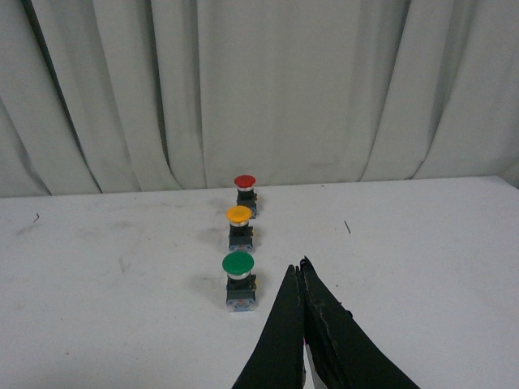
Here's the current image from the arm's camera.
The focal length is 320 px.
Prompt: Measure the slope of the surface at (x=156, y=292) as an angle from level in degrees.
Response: 0

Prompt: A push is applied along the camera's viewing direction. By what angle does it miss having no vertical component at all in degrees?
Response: 31

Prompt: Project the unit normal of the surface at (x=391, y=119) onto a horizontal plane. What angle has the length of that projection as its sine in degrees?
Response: 84

